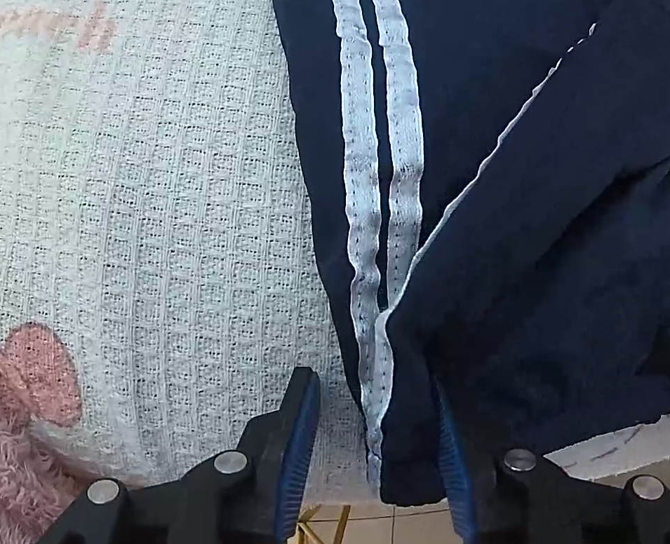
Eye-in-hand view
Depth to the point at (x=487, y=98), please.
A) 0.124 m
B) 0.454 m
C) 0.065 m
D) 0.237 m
A)
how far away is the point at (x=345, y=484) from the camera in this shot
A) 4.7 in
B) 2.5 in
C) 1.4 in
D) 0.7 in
A)
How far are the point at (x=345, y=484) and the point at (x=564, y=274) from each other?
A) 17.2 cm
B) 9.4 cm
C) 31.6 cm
B)
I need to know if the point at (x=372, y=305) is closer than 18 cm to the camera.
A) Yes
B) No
A)
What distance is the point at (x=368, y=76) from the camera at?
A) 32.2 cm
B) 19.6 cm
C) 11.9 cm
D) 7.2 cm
C)
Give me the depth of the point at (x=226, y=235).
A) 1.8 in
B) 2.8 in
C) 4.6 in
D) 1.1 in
C)
